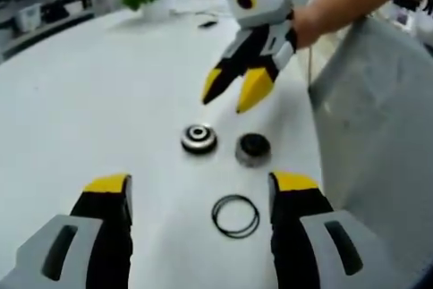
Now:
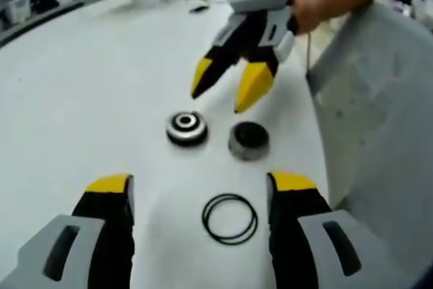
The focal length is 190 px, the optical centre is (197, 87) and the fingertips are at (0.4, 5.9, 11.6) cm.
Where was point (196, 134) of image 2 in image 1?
[207, 144]
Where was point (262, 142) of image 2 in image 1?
[265, 151]
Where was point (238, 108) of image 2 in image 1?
[239, 108]
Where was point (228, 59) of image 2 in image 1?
[236, 69]
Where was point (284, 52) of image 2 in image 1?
[283, 60]
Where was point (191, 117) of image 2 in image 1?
[203, 130]
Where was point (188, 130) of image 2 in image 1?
[200, 140]
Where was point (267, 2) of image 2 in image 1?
[268, 17]
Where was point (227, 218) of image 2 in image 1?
[233, 216]
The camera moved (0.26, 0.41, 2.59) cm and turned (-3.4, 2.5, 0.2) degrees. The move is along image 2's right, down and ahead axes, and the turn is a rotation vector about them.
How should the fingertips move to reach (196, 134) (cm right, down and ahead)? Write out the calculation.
Match in image 1: (207, 144)
Lens distortion: small
With the camera's turn undone = (207, 144) rotated by (3.4, -2.5, -0.2) degrees = (199, 132)
Disparity in x = 199 - 196 = 3 px, too small to triangulate
Depth ≈ 18.5 cm
Right of the camera = (x - centre x) × depth / focal length = (196 - 197) × 18.5 / 190 = -0.1 cm
Down from the camera = (y - centre y) × depth / focal length = (134 - 87) × 18.5 / 190 = 4.6 cm
Offset = (right, down, depth) - fingertips = (-0.1, 4.6, 18.5) - (0.4, 5.9, 11.6) = (-0.5, -1.3, 6.9) cm
Between the fingers? no
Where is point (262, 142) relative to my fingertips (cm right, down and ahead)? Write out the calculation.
Match in image 1: (265, 151)
Lens distortion: small
With the camera's turn undone = (265, 151) rotated by (3.4, -2.5, -0.2) degrees = (255, 138)
Disparity in x = 255 - 262 = -7 px, too small to triangulate
Depth ≈ 17.4 cm
Right of the camera ≈ 6.4 cm
Down from the camera ≈ 5.4 cm
Offset = (right, down, depth) - fingertips = (6.4, 5.4, 17.4) - (0.4, 5.9, 11.6) = (6.0, -0.5, 5.8) cm
Between the fingers? no
